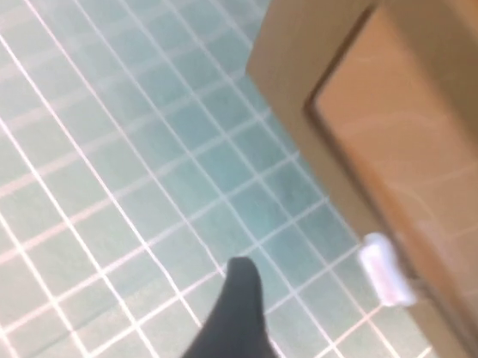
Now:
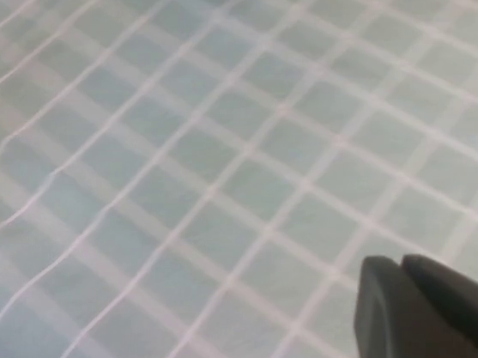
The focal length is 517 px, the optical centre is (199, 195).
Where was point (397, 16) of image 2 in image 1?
out of view
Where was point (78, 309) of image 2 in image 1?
out of view
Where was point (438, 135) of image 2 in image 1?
out of view
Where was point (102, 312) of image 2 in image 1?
out of view
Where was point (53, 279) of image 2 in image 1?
out of view
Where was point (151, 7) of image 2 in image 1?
out of view
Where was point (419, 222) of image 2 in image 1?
out of view
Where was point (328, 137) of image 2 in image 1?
out of view
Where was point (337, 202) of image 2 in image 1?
out of view
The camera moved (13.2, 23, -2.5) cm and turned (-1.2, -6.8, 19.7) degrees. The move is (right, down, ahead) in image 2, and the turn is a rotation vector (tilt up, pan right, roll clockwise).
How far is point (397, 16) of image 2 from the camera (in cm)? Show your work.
Match in image 1: out of view, so can't triangulate
Depth ≈ 30.9 cm
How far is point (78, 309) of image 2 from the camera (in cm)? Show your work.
Match in image 1: out of view, so can't triangulate
Depth ≈ 24.4 cm
